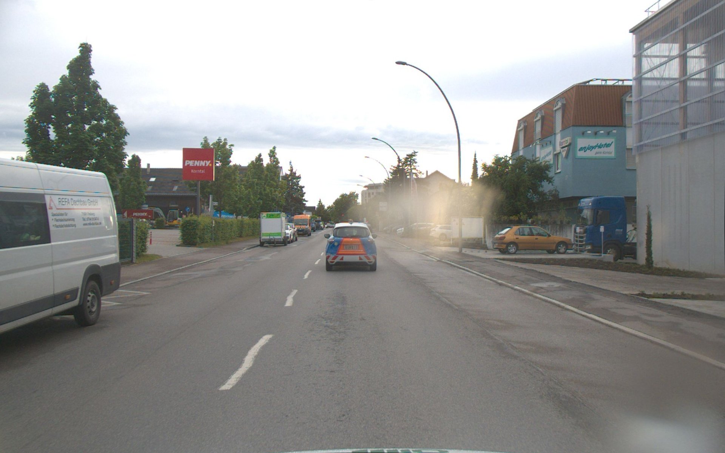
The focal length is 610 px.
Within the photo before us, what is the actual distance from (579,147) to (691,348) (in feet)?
126

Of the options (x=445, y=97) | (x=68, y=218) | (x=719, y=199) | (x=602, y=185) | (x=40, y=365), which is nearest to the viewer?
(x=40, y=365)

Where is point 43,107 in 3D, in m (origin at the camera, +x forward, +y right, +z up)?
(25.38, -13.53, 4.60)

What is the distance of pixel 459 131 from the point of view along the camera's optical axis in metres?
33.2

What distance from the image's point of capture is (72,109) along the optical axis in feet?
83.7

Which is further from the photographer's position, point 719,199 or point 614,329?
point 719,199

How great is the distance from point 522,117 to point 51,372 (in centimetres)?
5456

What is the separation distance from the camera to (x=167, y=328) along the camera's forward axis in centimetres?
951

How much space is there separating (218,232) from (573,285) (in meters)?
32.1

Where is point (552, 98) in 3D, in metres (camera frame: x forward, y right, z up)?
(49.20, 14.86, 9.57)

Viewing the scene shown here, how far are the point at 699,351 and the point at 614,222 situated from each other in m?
28.7

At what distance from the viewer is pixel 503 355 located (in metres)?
7.24

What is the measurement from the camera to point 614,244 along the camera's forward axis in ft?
114

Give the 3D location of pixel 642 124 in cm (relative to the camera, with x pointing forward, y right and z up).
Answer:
(3397, 1526, 524)

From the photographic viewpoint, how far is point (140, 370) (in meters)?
6.71

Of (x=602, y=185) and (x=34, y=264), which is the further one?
(x=602, y=185)

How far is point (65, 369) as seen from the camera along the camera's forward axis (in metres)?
6.92

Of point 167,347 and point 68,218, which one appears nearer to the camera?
point 167,347

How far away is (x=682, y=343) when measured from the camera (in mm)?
8201

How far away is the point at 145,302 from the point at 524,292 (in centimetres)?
857

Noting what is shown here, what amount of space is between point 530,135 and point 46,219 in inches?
1953

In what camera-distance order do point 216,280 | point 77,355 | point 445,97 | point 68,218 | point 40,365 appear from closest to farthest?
point 40,365 → point 77,355 → point 68,218 → point 216,280 → point 445,97

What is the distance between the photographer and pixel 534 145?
52338 mm
